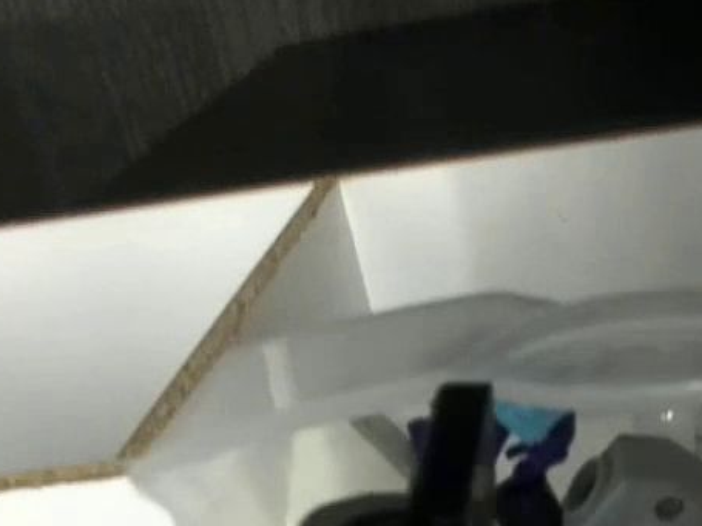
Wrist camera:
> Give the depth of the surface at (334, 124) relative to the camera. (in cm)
78.0 cm
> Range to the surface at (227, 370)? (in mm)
207 mm
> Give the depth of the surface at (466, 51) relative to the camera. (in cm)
91.9 cm
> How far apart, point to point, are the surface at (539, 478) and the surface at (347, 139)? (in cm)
54.0 cm
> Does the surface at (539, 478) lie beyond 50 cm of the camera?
no
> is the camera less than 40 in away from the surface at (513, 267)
yes
